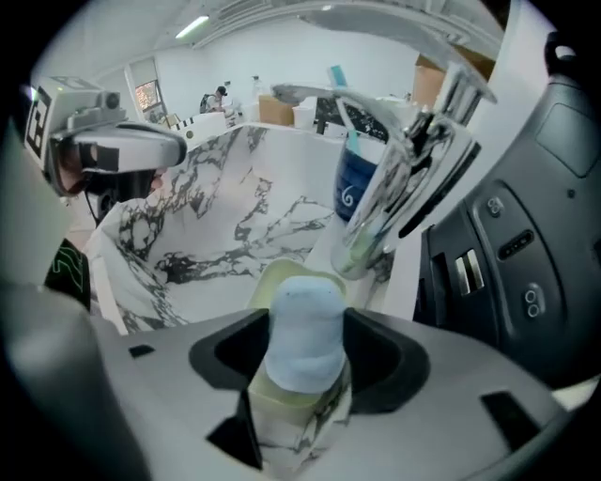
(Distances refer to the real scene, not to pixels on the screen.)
As the crow flies, the point at [191, 207] to the point at [412, 286] is forty-four centimetres.
The point at [412, 286] lies at roughly eleven centimetres from the camera.
The scene depth at the point at [369, 319] is eight centimetres.
